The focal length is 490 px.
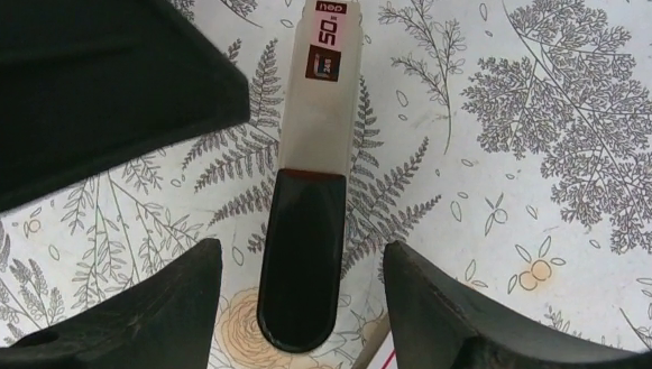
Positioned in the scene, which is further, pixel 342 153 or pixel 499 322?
pixel 342 153

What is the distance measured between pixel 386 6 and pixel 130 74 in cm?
17.2

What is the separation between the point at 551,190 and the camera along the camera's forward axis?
234mm

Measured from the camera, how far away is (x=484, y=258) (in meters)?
0.230

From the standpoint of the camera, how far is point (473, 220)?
0.232 metres

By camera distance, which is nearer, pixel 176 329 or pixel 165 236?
pixel 176 329

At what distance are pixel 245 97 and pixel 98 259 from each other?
0.150 meters

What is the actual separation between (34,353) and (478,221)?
0.204m

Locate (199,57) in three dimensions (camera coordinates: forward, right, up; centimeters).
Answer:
(10.8, -2.8, 2.8)

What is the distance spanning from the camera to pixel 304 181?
0.158 meters

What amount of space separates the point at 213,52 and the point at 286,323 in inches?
3.49

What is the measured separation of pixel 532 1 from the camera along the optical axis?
9.50 inches

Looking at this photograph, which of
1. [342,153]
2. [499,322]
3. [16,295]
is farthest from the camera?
[16,295]

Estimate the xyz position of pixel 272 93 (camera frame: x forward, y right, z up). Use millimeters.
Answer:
(235, -26, 44)

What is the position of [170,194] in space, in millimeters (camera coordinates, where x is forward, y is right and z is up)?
(230, -75, -5)

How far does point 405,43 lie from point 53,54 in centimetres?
18.3

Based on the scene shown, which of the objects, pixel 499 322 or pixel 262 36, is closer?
pixel 499 322

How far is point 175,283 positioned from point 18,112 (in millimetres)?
45

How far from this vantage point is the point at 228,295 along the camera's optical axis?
22.7 centimetres

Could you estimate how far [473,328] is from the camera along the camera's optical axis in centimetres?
8.1

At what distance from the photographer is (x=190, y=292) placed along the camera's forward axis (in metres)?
0.109

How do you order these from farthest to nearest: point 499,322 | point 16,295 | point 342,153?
point 16,295, point 342,153, point 499,322

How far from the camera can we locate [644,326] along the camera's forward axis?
0.752ft
